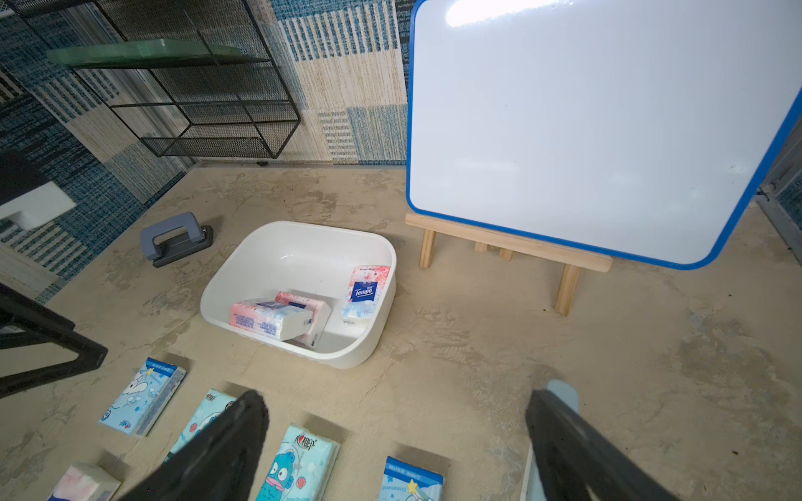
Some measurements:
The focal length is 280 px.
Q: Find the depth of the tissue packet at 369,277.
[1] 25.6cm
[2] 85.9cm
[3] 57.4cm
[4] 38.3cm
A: [4]
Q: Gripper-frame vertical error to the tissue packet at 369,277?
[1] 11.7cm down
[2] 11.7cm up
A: [1]
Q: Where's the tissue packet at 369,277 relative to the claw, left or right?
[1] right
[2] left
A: [2]
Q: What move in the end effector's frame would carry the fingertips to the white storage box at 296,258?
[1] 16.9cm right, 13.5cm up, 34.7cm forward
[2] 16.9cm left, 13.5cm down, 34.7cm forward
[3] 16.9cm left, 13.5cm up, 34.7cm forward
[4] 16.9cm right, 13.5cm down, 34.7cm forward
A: [2]
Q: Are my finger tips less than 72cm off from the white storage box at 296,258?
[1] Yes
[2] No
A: [1]
